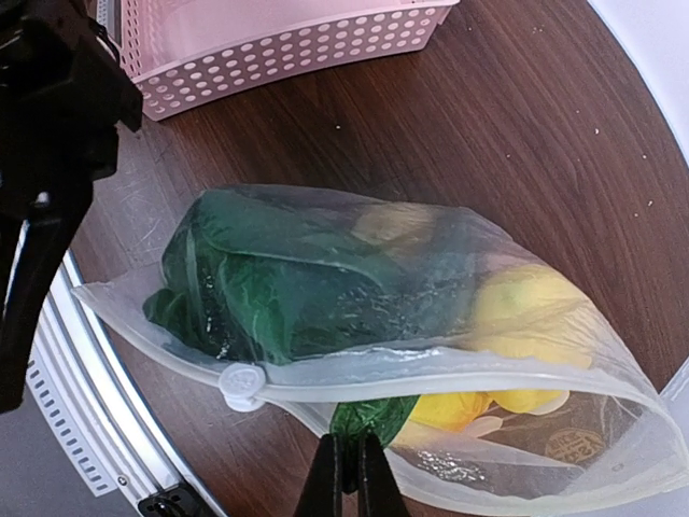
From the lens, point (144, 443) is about 0.270 metres away.
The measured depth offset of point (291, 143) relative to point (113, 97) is 0.215 metres.
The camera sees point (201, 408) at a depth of 0.279 metres.
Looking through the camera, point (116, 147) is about 0.097 metres away.
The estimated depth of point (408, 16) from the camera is 0.247 metres.
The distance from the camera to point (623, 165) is 0.331 metres.
